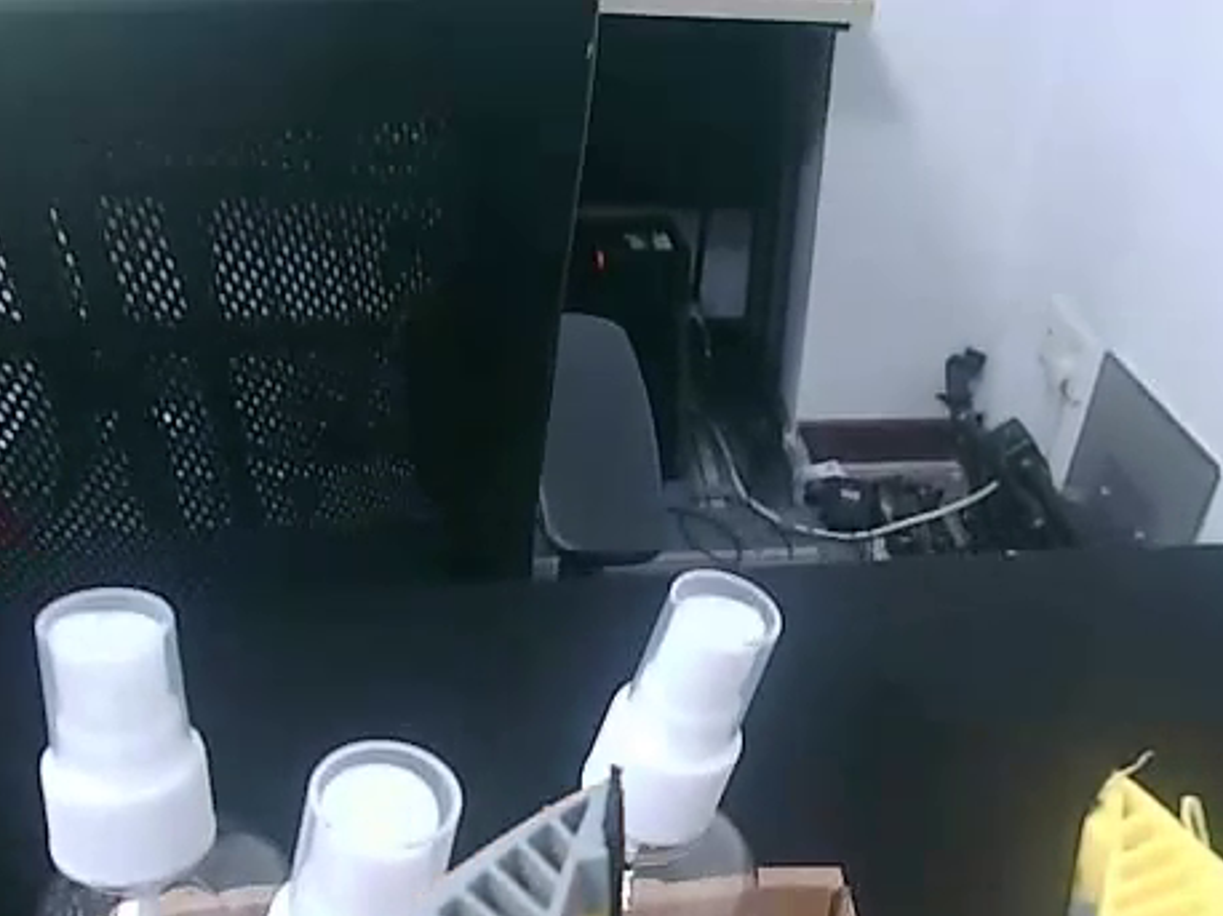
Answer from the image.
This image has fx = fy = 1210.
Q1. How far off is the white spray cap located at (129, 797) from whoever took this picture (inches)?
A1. 6.9 in

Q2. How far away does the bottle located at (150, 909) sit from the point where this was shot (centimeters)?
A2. 18.7 cm

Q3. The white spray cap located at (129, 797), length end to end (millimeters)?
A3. 45 mm

